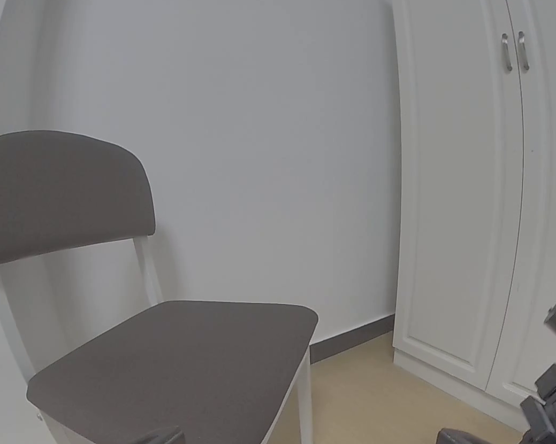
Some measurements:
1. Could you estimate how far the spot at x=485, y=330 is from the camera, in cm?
61.6 cm
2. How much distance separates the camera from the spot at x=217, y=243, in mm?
828 mm
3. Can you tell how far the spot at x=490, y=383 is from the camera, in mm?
575 mm
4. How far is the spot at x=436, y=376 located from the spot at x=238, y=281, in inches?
30.2 in
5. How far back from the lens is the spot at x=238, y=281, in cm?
85.9 cm
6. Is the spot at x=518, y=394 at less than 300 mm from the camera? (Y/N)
N
